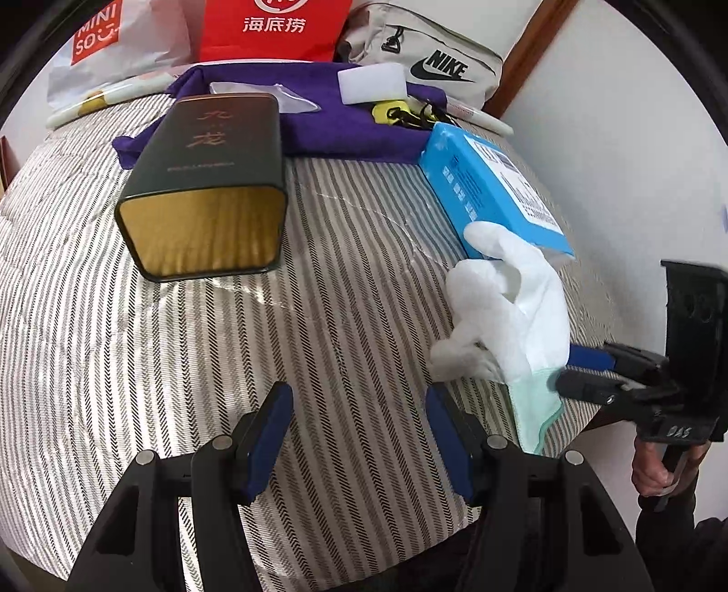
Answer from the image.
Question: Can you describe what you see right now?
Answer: I see a striped cloth-covered surface with a dark tin, a blue box, a purple cloth and several bags at the back, while another gripper on the right holds a white and pale green cloth-like item.

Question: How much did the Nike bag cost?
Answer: I can't tell what it cost from the picture.

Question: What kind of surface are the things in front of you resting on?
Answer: They are on a surface covered with a wrinkled, light-coloured cloth with dark stripes.

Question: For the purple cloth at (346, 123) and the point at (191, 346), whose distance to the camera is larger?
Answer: The purple cloth sits farther back.

